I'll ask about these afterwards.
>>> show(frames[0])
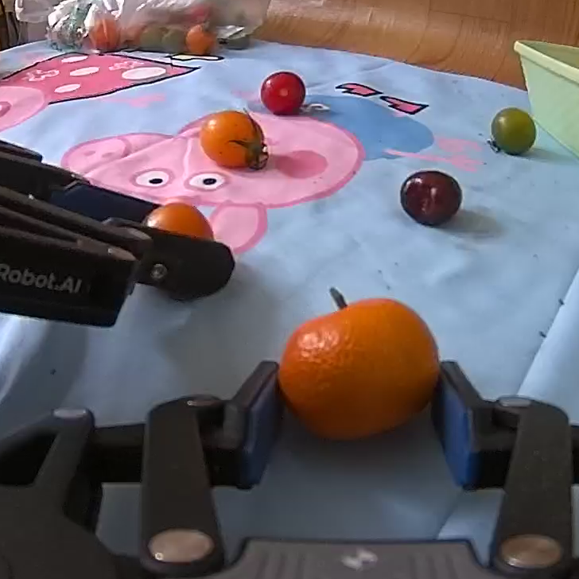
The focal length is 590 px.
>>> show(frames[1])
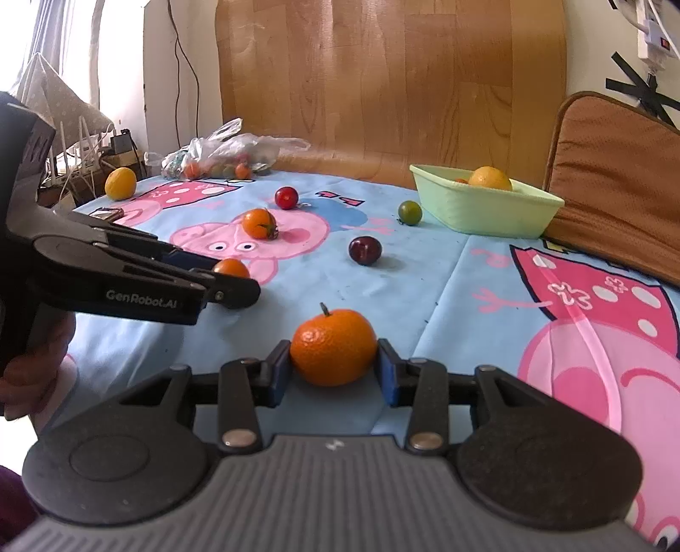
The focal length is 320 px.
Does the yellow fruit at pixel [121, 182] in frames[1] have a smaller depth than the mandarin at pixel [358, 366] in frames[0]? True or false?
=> false
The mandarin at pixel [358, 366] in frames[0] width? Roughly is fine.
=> 0.03 metres
